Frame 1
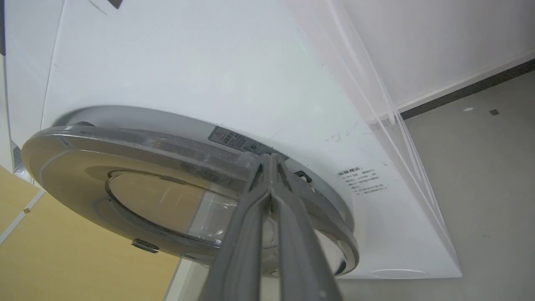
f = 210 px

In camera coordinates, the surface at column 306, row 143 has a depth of seventeen centimetres.
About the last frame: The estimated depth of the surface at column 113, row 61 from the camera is fourteen centimetres.
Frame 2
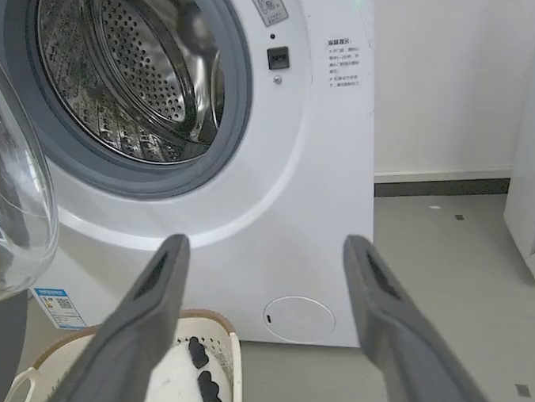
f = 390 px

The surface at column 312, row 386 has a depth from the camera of sixty-one centimetres.
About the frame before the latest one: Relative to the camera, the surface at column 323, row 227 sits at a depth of eighteen centimetres.
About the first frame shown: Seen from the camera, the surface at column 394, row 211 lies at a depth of twenty-three centimetres.
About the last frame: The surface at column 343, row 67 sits forty centimetres from the camera.
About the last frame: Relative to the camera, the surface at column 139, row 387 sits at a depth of seven centimetres.
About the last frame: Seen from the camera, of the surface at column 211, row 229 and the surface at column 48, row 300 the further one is the surface at column 48, row 300.
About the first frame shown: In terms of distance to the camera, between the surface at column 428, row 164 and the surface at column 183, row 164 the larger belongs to the surface at column 428, row 164.
